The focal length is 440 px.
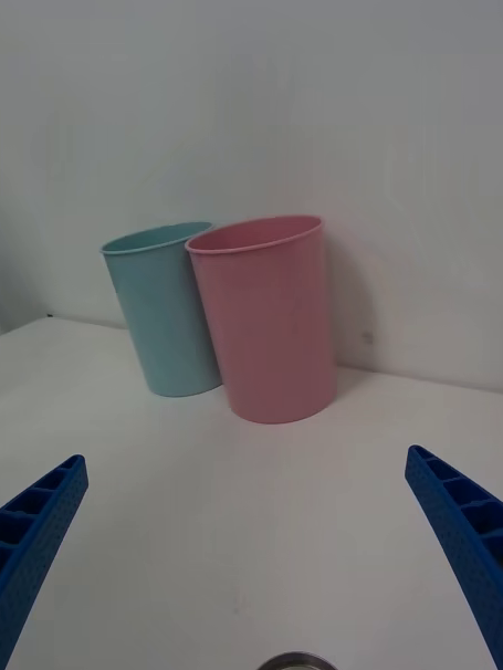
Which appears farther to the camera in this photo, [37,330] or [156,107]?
[37,330]

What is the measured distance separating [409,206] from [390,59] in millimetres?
148

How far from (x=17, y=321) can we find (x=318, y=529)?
1195 mm

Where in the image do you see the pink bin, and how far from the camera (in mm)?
(269,315), 473 mm

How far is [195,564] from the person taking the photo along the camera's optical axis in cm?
36.8

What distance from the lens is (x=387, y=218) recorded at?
511 millimetres

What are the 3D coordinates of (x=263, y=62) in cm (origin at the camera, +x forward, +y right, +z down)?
(51.6, 1.4, -32.4)

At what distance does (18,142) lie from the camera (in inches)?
35.01

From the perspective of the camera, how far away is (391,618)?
0.300 metres

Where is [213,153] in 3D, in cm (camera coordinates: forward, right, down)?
(61.3, -5.3, -25.6)

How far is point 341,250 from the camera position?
56.2cm

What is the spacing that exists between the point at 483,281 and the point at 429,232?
8.0 centimetres

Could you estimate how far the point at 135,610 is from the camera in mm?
337

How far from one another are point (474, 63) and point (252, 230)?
293 millimetres

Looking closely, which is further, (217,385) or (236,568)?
(217,385)

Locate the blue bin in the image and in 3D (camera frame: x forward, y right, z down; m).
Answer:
(166, 311), at (0.573, -0.112, -0.031)

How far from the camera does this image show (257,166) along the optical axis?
1.910ft

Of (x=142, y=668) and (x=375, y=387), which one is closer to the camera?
(x=142, y=668)

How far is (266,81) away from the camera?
52.4 cm
